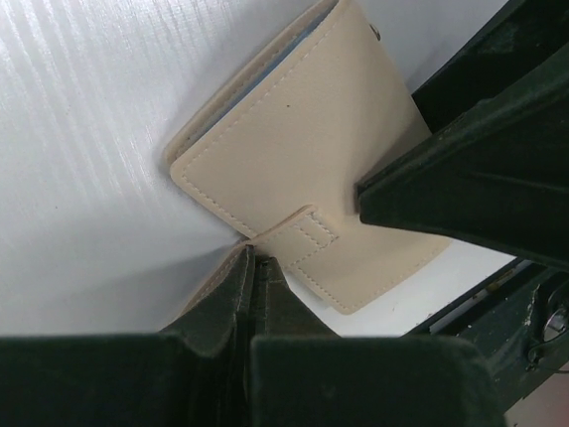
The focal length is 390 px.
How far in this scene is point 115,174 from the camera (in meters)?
0.118

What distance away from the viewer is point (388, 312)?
0.205 m

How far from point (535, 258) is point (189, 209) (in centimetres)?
10.7

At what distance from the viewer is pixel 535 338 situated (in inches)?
11.76

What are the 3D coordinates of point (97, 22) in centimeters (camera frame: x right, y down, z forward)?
(-5.1, -5.2, 10.4)

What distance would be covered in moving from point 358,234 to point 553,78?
7.8 cm

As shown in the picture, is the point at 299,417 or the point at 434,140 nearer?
the point at 299,417

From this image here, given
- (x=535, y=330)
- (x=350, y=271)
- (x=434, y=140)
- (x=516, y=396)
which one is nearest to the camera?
(x=434, y=140)

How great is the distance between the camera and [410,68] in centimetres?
16.1

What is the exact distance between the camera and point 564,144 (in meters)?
0.092

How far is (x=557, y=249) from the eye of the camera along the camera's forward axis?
107 millimetres

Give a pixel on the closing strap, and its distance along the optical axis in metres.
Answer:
[307,230], 0.138 metres

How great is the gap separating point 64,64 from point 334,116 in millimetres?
77

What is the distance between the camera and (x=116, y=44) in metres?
0.108

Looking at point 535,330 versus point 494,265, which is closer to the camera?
point 494,265

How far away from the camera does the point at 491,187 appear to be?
4.18 inches

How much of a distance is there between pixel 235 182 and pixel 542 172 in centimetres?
8.5

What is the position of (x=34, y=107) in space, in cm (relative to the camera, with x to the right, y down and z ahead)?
(-6.7, -2.8, 10.3)
